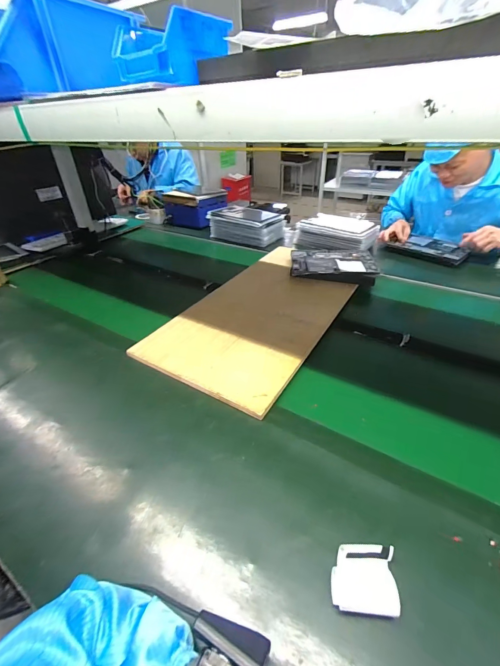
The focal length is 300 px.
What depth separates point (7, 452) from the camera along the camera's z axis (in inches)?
21.02

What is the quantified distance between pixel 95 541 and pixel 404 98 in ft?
1.984

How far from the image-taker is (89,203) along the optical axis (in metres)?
1.142

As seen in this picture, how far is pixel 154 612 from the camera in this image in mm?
300

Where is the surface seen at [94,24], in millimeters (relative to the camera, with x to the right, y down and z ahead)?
(-289, -573, 564)

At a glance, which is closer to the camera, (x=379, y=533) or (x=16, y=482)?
(x=379, y=533)

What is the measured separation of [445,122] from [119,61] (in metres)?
0.413

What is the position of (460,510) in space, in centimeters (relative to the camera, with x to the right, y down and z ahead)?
(28.1, 23.7, 40.5)

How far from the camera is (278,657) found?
1.011 feet

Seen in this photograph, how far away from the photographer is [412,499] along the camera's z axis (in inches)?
16.37

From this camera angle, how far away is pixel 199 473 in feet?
1.539

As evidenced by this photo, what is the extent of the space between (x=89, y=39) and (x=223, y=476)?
2.665 ft

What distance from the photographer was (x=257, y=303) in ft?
2.593

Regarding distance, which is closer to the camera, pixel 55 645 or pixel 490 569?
pixel 55 645

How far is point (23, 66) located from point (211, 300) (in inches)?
21.61

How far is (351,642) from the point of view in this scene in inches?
12.54

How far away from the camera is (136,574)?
1.244ft

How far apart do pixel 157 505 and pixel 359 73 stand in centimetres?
54.9

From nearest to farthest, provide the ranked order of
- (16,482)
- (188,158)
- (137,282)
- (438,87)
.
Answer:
(438,87), (16,482), (137,282), (188,158)

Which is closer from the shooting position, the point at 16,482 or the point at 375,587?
the point at 375,587

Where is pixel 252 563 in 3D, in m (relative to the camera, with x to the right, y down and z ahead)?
(0.003, 0.286, 0.376)

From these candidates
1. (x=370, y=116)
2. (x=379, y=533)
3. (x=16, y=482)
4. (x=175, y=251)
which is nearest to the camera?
(x=370, y=116)

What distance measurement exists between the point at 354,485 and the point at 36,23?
87.3 cm
